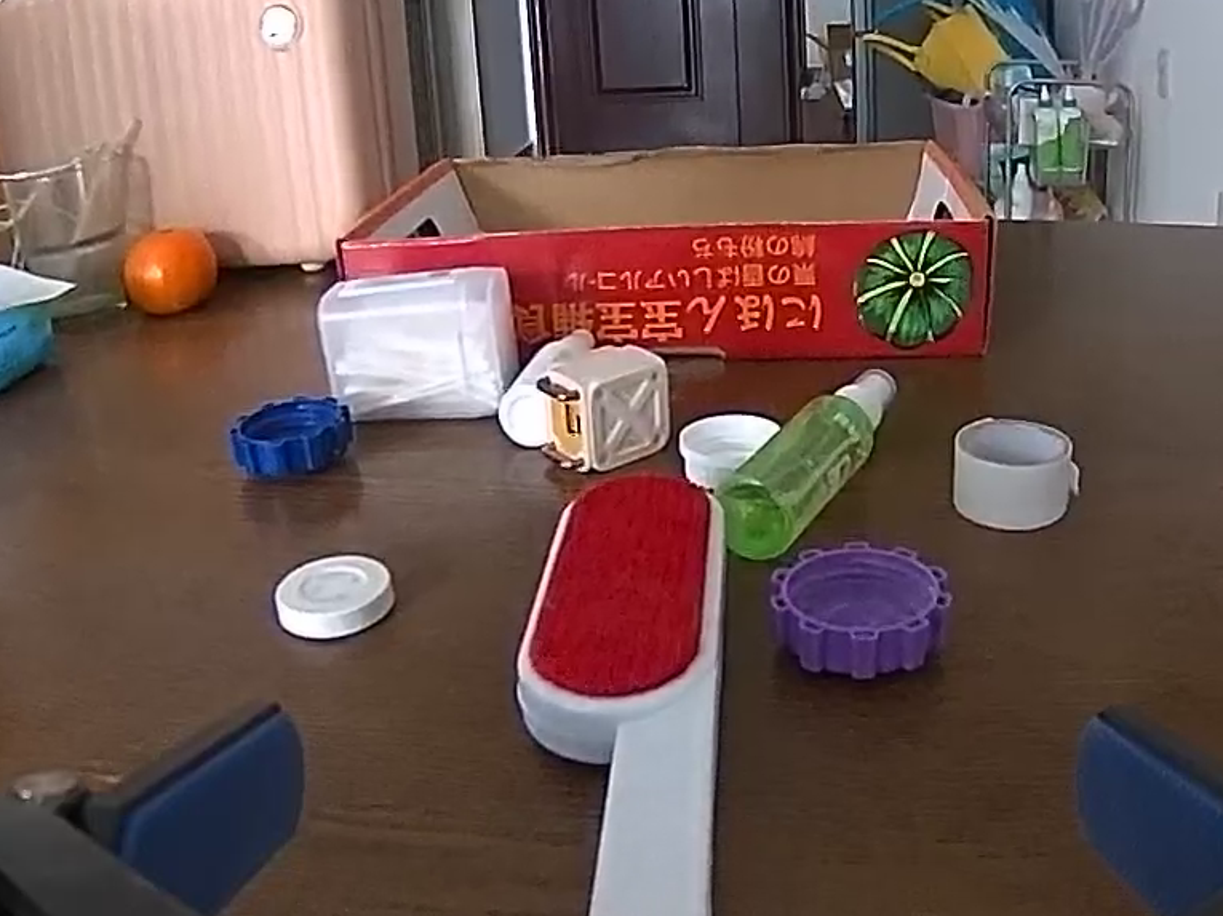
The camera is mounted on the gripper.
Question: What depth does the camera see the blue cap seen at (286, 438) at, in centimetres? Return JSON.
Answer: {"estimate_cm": 47.5}

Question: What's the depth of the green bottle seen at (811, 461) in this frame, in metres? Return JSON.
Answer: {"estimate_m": 0.423}

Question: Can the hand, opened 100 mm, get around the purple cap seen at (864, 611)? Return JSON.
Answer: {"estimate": true}

